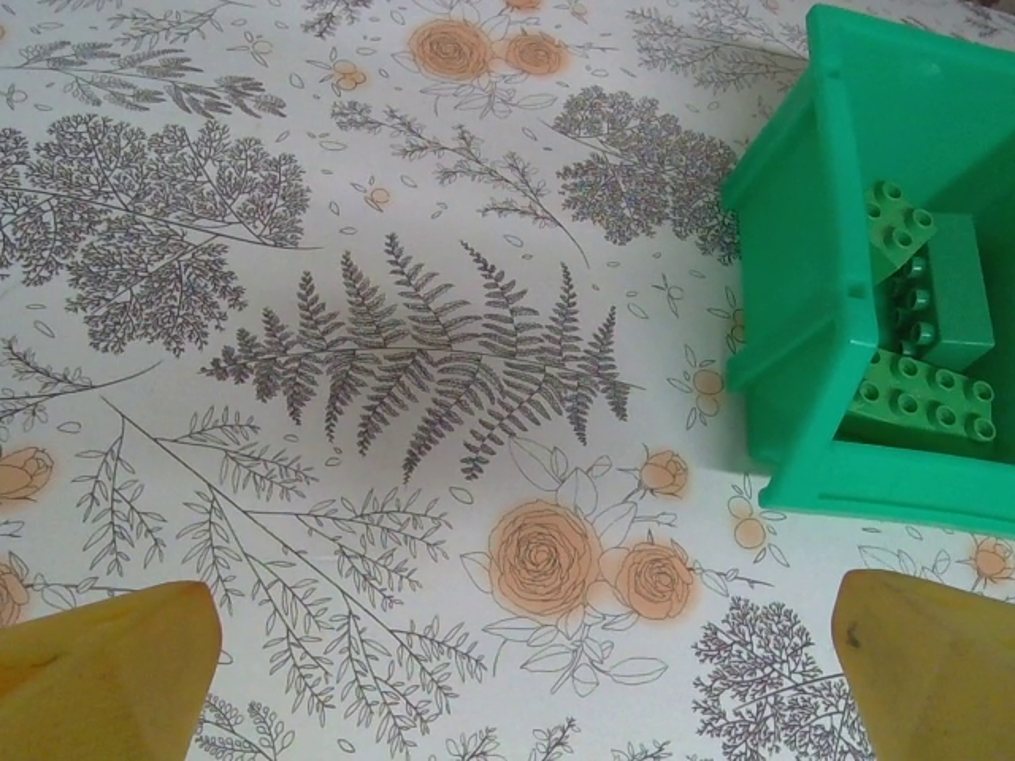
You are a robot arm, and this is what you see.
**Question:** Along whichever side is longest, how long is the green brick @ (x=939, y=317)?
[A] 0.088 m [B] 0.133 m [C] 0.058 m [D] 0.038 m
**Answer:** [C] 0.058 m

